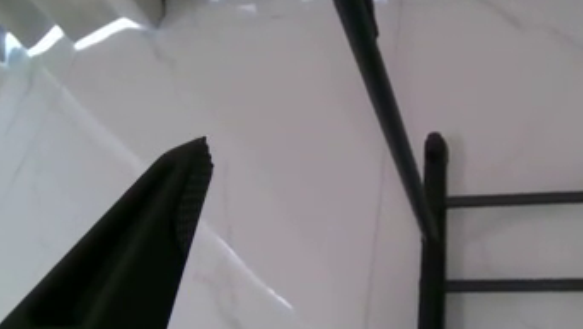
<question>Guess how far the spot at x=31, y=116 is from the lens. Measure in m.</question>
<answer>1.355</answer>
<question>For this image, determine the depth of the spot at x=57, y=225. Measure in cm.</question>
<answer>114.3</answer>
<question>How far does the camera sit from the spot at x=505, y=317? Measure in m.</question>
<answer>0.752</answer>
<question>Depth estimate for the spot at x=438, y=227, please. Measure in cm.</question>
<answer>83.8</answer>
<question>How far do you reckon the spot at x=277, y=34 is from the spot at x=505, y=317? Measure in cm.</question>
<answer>78.7</answer>
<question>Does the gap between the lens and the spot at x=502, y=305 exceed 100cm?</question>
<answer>No.</answer>
